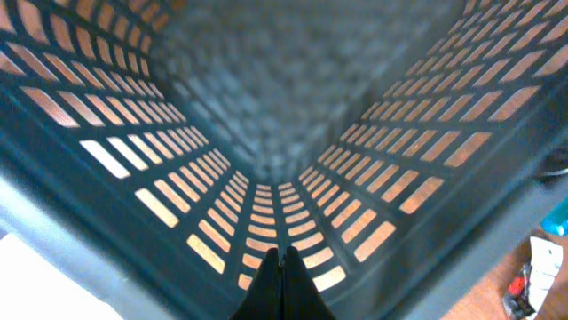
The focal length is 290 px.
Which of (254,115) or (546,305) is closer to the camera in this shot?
(254,115)

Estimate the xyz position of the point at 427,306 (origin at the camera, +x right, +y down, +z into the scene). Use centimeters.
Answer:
(6.6, 6.7, 13.2)

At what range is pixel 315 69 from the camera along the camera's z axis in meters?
0.350

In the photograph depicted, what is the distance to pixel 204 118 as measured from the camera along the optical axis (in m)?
0.343

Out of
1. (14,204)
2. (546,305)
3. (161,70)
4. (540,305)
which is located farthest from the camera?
(546,305)

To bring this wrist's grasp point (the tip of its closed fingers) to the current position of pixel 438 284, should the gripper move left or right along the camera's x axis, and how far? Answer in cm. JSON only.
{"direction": "right", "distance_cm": 7.2}

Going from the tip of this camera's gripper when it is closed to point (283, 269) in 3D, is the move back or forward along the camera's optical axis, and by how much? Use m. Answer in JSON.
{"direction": "back", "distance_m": 0.019}

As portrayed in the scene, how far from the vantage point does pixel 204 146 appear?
0.313 m

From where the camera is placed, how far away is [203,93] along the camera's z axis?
1.122 feet

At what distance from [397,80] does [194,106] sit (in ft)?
0.822

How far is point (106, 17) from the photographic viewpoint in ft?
0.833

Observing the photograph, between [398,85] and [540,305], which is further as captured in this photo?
[540,305]

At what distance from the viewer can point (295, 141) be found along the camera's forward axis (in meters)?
0.358

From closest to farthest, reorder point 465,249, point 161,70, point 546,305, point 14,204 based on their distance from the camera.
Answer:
point 14,204 → point 465,249 → point 161,70 → point 546,305

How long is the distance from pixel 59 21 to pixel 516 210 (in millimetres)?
309

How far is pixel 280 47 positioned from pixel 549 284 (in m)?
0.502

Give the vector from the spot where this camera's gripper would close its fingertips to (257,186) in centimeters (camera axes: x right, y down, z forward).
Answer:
(-3.2, -0.3, 25.1)

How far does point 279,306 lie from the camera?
70 millimetres

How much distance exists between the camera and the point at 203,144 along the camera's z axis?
1.027ft

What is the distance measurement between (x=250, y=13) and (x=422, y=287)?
32.5cm

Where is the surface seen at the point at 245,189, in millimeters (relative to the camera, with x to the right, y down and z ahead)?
(-42, 31, 309)

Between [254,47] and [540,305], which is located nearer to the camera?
[254,47]

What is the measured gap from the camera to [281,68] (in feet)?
1.135

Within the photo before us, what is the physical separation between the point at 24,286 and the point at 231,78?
358mm

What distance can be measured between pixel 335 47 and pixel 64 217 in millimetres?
322

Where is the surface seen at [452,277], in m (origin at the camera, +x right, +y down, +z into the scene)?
(0.077, 0.054, 0.132)

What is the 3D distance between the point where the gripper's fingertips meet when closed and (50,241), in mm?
92
